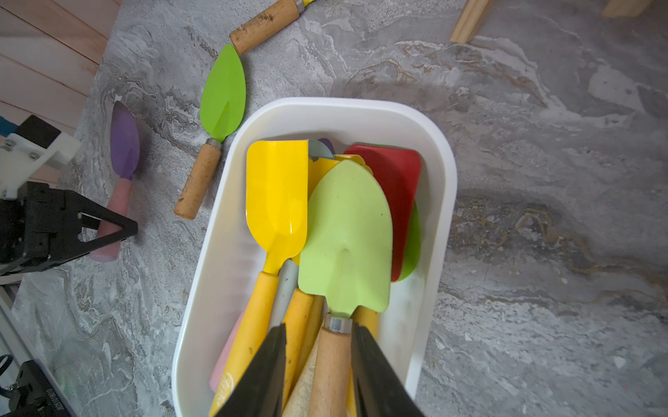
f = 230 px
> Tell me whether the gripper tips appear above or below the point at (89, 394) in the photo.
Above.
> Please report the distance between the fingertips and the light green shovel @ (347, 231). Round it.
8 cm.
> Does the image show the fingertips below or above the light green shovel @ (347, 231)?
Below.
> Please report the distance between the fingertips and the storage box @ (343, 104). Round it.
13 cm.
